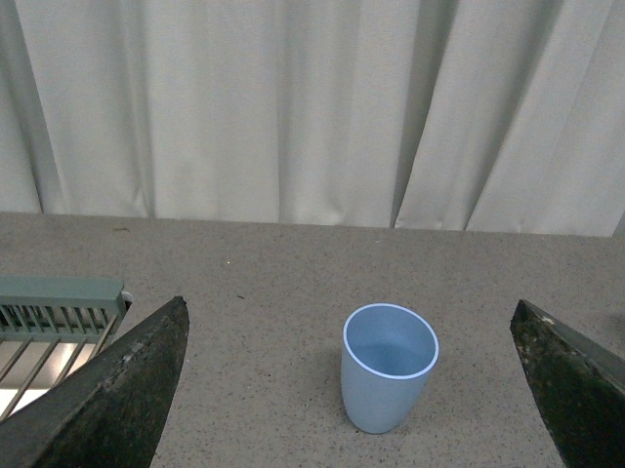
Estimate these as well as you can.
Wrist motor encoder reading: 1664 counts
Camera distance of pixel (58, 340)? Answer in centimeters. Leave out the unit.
48.3
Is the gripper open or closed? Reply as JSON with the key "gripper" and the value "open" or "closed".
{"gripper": "open"}
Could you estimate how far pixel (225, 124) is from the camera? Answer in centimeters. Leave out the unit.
56.6
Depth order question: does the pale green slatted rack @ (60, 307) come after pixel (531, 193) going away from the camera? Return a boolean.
false
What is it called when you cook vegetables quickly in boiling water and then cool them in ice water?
Blanching
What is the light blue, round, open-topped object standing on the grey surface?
A cup
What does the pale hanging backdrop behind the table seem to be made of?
It seems to be made of fabric, like a curtain.
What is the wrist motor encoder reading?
1664 counts
